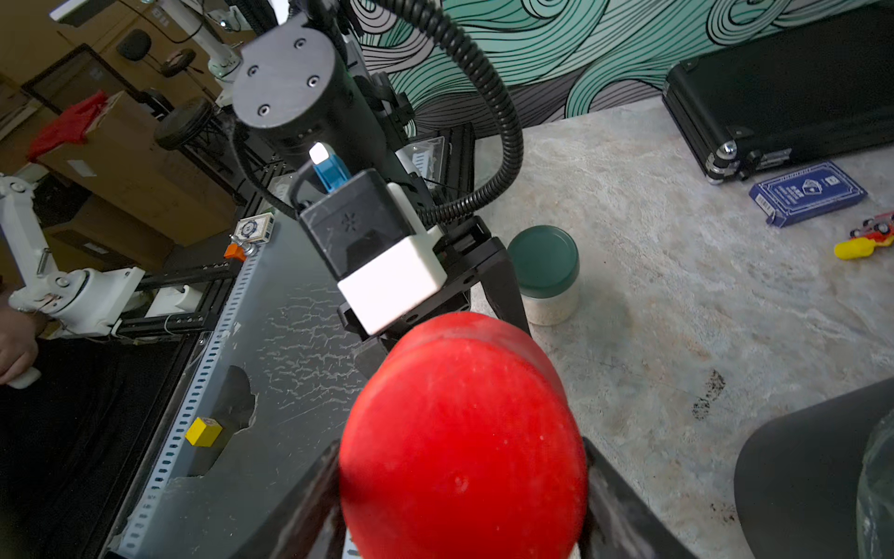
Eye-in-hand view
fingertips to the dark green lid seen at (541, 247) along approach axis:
27.5 cm
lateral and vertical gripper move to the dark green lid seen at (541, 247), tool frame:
Right 9.7 cm / down 4.6 cm
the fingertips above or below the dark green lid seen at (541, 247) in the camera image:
Below
